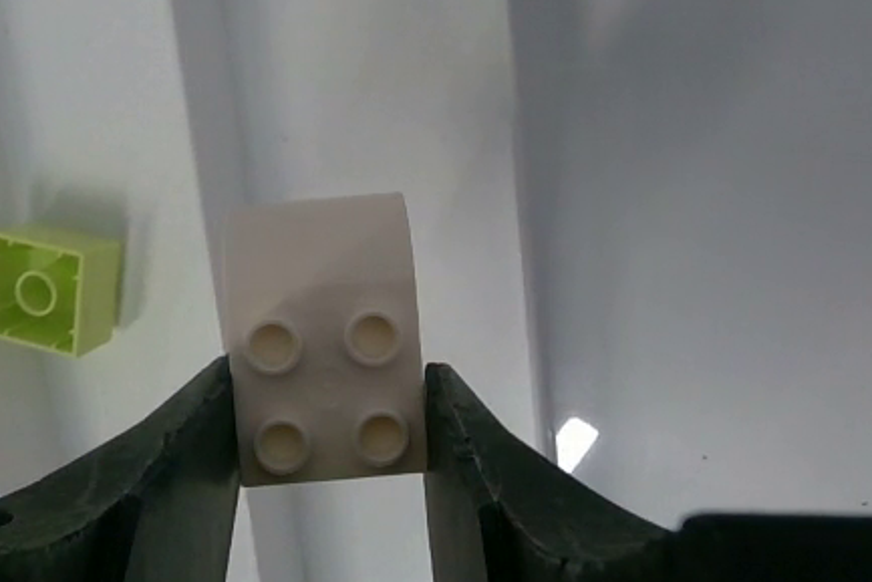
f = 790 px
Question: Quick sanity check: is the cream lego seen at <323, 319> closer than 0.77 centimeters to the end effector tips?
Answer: no

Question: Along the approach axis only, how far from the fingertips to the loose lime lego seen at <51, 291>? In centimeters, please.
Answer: 6.0 centimeters

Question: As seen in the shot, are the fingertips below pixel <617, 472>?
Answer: no

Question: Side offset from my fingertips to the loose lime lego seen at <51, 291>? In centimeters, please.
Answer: left: 8.4 centimeters

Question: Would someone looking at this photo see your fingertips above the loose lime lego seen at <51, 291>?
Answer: no

